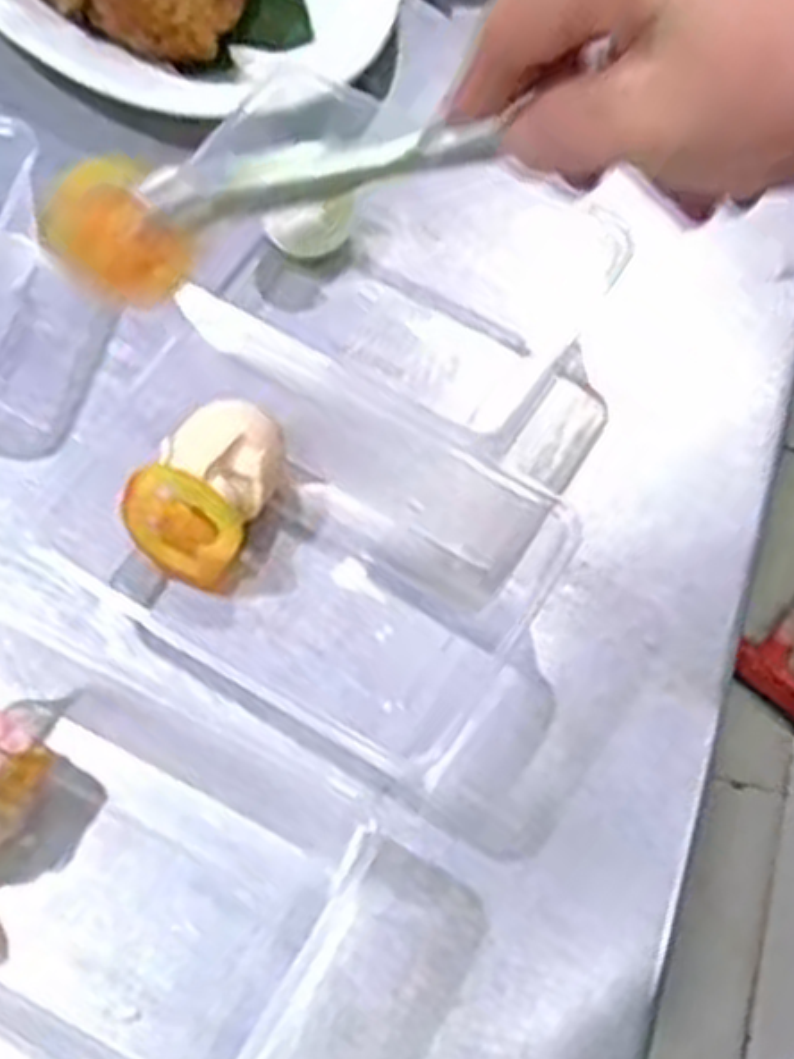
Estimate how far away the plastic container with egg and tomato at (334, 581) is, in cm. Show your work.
Endpoints: (112, 413), (612, 730)
True span ≈ 22.4 cm
Span in pixels = √((612 - 112)² + (730 - 413)²) = 592 px
Focal length ≈ 1370 px
Distance from the camera = focal length · true span / span in pixels = 1370 · 22.4 / 592 = 51.8 cm
